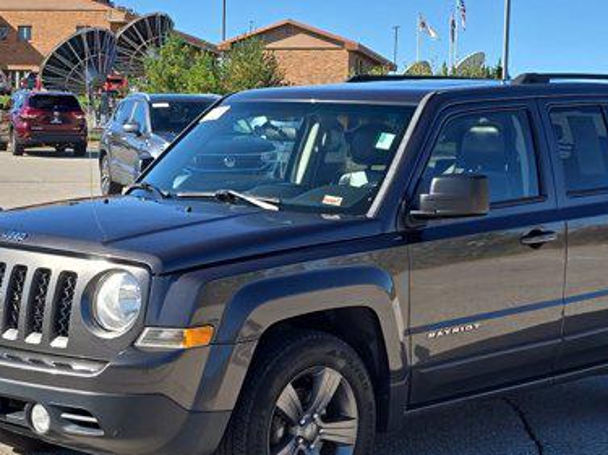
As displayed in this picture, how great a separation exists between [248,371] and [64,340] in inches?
28.1

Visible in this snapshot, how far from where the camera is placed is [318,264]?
4.95 metres

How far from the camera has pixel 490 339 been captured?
5.69m

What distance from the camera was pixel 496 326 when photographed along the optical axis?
5712 millimetres

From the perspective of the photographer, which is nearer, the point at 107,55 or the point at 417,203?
the point at 417,203

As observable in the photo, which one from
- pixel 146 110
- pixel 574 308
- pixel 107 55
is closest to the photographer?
pixel 574 308

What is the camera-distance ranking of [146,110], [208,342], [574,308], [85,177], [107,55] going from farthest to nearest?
[107,55] > [85,177] > [146,110] > [574,308] > [208,342]

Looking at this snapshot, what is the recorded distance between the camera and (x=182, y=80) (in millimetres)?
48540

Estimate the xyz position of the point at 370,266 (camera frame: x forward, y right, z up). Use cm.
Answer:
(513, 28, -16)

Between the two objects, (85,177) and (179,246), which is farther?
(85,177)

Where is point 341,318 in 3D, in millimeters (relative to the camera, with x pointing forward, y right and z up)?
(5240, 158, -385)

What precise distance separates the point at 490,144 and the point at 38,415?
99.2 inches

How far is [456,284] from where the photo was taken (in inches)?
217

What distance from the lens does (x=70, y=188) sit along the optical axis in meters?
22.9

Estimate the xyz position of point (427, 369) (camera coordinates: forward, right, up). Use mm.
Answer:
(5424, 542, -628)

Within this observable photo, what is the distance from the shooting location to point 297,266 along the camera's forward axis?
4891mm

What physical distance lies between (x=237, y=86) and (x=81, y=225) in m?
45.5

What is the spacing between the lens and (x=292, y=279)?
4.85 meters

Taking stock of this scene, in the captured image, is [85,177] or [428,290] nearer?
[428,290]

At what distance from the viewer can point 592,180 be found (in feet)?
20.9

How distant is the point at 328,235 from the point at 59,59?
4435 cm

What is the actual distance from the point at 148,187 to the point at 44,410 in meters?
1.73

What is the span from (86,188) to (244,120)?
1683 centimetres
